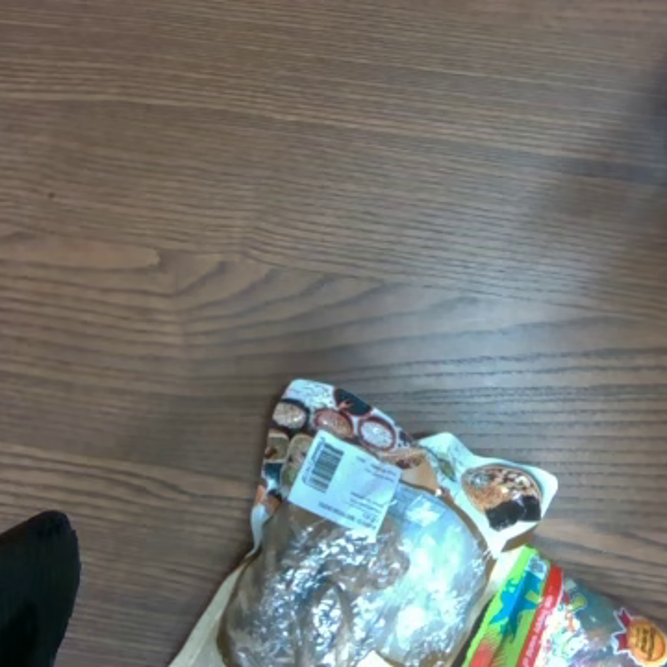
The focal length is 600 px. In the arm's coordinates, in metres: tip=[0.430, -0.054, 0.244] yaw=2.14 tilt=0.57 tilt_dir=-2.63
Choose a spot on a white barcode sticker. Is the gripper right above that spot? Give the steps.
White barcode sticker: pixel (343, 488)
Spot straight below the gripper: (371, 446)
Gap right in the picture ≈ -0.013 m
Gap up in the picture ≈ -0.021 m
Picture right, in the arm's axes = (cos(yaw), sin(yaw)) = (cos(2.14), sin(2.14)) = (-0.539, 0.842)
Picture up, in the arm's axes = (-sin(yaw), cos(yaw)) = (-0.842, -0.539)
Move = gap right · picture right + gap up · picture up = -0.013 · (-0.539, 0.842) + (-0.021) · (-0.842, -0.539) = (0.025, 0.000) m
Goal = tip + move = (0.430, -0.054) + (0.025, 0.000) = (0.455, -0.054) m
Distance to move = √(0.025² + 0.000²) = 0.025 m
Lined up (within 0.02 m)? 0.025 ≥ 0.02, so no
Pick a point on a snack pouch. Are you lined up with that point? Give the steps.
Snack pouch: pixel (393, 517)
Spot straight below the gripper: (371, 446)
Gap right in the picture ≈ 0.012 m
Gap up in the picture ≈ -0.035 m
Picture right, in the arm's axes = (cos(yaw), sin(yaw)) = (cos(2.14), sin(2.14)) = (-0.539, 0.842)
Picture up, in the arm's axes = (-sin(yaw), cos(yaw)) = (-0.842, -0.539)
Move = gap right · picture right + gap up · picture up = 0.012 · (-0.539, 0.842) + (-0.035) · (-0.842, -0.539) = (0.023, 0.029) m
Goal = tip + move = (0.430, -0.054) + (0.023, 0.029) = (0.453, -0.025) m
Distance to move = √(0.023² + 0.029²) = 0.037 m
Lined up (within 0.02 m)? 0.037 ≥ 0.02, so no
